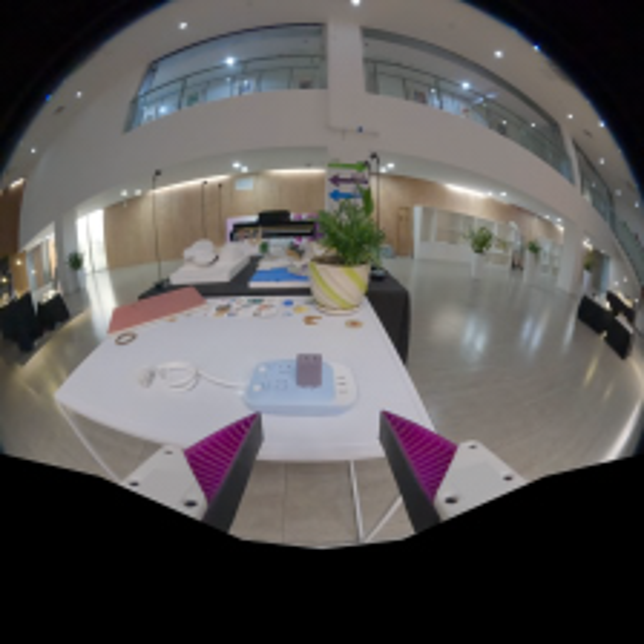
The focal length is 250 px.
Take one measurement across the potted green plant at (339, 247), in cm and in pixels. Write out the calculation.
True span ≈ 15.4 cm
Edges: (320, 243), (376, 255)
Span in the image = √((376 - 320)² + (255 - 243)²) = 57 px
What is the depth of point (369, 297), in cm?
97.6
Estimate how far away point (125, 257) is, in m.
5.039
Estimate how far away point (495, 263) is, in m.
5.390
